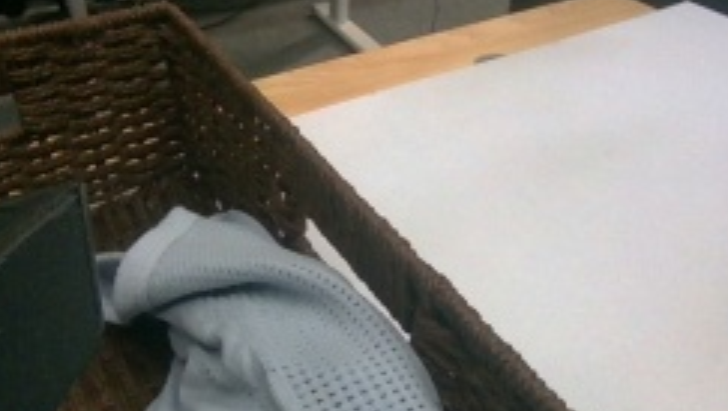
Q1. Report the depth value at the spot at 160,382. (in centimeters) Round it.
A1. 31 centimeters

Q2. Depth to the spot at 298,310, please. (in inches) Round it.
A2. 9 inches

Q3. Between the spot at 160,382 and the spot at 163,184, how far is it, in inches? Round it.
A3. 5 inches

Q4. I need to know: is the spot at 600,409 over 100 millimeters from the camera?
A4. yep

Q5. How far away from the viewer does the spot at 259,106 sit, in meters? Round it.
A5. 0.27 meters

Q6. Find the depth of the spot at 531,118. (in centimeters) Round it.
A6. 49 centimeters

